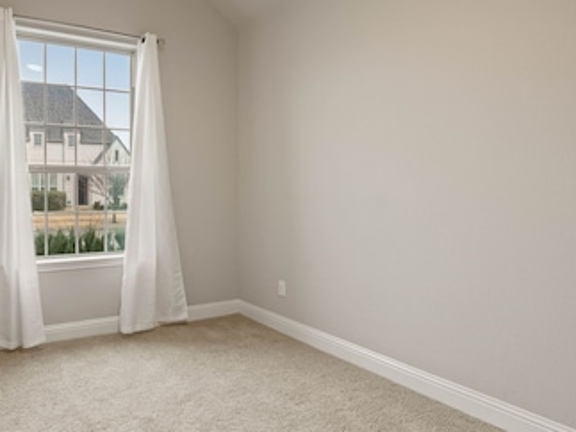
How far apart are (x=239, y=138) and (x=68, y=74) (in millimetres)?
1500

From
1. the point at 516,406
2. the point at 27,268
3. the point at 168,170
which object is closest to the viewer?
the point at 516,406

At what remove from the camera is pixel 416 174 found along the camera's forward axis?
2.85 meters

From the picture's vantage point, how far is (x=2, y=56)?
9.51 ft

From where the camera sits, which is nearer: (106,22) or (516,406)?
(516,406)

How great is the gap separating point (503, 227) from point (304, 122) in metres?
1.57

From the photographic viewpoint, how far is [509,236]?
2.48 meters

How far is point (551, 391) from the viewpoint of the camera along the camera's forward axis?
2.35 metres

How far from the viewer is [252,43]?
4.02m

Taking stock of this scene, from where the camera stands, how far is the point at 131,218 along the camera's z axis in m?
3.58

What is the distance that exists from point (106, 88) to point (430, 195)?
2.51 m

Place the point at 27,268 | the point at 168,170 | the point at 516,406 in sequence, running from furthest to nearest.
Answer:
1. the point at 168,170
2. the point at 27,268
3. the point at 516,406

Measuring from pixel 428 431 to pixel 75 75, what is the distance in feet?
10.6

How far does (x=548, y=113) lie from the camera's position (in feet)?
7.63

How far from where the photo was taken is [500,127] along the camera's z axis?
2.49 m

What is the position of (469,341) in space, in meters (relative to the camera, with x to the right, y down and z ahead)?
(0.87, 0.62, 2.65)

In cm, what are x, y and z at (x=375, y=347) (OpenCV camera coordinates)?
(50, 79, 312)

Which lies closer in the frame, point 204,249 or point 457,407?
point 457,407

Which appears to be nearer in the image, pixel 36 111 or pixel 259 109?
pixel 36 111

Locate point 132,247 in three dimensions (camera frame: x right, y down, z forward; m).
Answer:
(-1.21, 0.24, 3.58)

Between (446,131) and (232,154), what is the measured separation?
198cm

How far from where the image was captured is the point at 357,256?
322cm

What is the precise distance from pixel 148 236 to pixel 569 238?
2.61 meters
